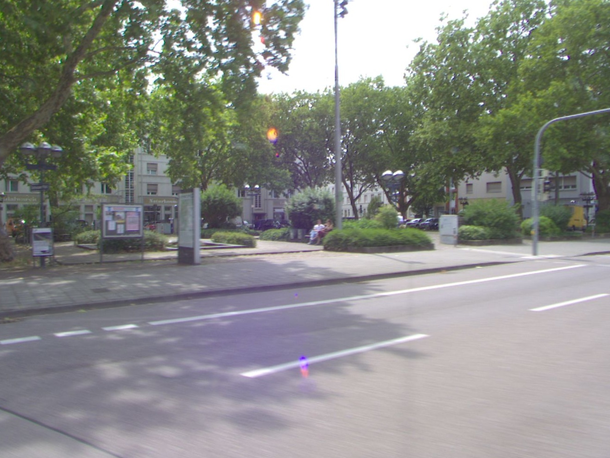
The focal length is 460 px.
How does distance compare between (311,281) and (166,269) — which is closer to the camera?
(311,281)

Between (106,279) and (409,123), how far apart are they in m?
48.0

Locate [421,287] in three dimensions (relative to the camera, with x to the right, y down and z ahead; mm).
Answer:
(2929, 1406, 11679)

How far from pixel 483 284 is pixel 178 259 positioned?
1089 cm

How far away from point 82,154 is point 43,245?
842cm

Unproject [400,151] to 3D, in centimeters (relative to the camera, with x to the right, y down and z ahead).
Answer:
(1294, -1013, 6256)

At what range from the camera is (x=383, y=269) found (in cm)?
1452

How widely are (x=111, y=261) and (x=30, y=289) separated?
598 cm

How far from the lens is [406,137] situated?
54130mm

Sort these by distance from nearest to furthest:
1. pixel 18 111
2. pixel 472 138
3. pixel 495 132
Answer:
pixel 18 111
pixel 495 132
pixel 472 138

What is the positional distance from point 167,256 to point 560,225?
1015 inches

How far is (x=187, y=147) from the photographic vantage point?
19.4m

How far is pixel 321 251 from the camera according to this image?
2163cm

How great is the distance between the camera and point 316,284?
11.9 metres

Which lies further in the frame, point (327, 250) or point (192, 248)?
point (327, 250)

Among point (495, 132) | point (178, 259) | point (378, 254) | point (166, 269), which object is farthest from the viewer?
point (495, 132)

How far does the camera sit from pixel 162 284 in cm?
1089

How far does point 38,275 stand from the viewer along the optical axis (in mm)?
12063

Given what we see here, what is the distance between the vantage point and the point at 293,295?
10233 mm

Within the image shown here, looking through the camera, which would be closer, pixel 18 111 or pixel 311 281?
pixel 311 281

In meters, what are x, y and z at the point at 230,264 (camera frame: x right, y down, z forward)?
(-2.48, 1.12, 14.98)

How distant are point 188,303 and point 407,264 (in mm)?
8810

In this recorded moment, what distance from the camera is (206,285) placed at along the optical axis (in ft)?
35.6
